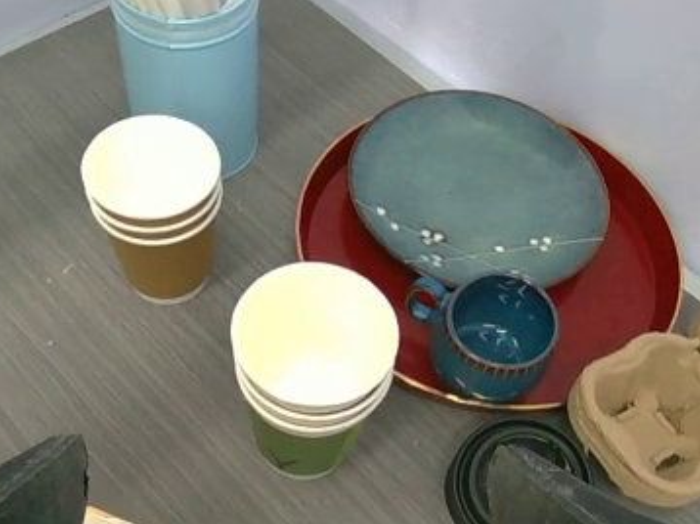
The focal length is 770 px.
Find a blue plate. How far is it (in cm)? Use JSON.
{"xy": [472, 184], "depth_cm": 63.4}
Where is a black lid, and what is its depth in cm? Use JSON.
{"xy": [544, 435], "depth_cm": 48.1}
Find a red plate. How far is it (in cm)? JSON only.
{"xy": [622, 298], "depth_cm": 59.9}
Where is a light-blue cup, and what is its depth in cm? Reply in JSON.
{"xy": [192, 69], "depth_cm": 53.7}
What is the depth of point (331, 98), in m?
0.696
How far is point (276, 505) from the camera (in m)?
0.505
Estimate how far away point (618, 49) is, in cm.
58.7
